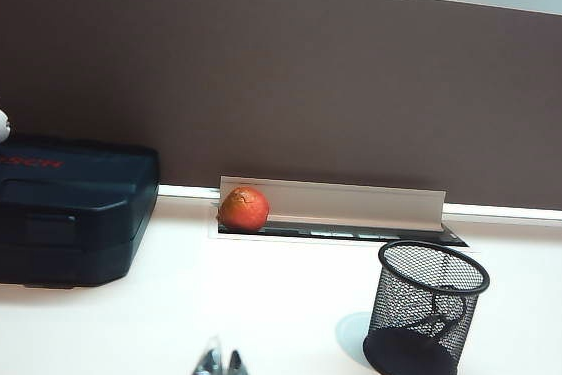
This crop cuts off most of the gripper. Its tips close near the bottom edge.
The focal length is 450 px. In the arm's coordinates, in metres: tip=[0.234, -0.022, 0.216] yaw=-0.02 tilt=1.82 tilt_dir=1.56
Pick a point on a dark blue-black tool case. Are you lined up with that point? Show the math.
Dark blue-black tool case: at (43, 206)
Going straight down, the gripper lands: below the image
Offset right in the image ≈ -0.203 m
Offset up in the image ≈ 0.338 m
Image right, in the arm's axes = (cos(yaw), sin(yaw)) = (cos(-0.02), sin(-0.02)) = (1.000, -0.020)
Image up, in the arm's axes = (-sin(yaw), cos(yaw)) = (0.020, 1.000)
Move = offset right × image right + offset up × image up = -0.203 × (1.000, -0.020) + 0.338 × (0.020, 1.000) = (-0.196, 0.342) m
New position = tip + move = (0.234, -0.022) + (-0.196, 0.342) = (0.038, 0.320) m
Distance to move = √((-0.196)² + 0.342²) = 0.394 m
Lined up (within 0.02 m)? 0.394 ≥ 0.02, so no
